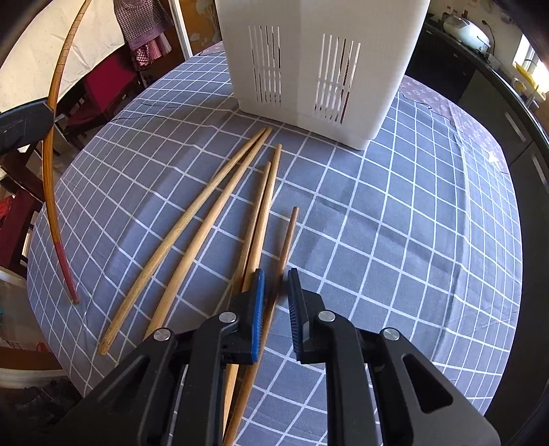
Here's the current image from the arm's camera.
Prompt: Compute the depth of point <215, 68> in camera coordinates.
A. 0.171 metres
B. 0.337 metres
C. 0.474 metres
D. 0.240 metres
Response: D. 0.240 metres

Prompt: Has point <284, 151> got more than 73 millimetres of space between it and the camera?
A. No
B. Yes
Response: B. Yes

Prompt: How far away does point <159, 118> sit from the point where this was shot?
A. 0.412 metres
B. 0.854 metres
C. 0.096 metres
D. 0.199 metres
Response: D. 0.199 metres

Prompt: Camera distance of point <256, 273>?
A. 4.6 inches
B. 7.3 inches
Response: A. 4.6 inches

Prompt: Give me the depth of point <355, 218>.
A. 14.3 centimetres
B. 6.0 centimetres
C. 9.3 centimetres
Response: A. 14.3 centimetres

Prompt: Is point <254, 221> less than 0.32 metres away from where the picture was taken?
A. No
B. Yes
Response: B. Yes

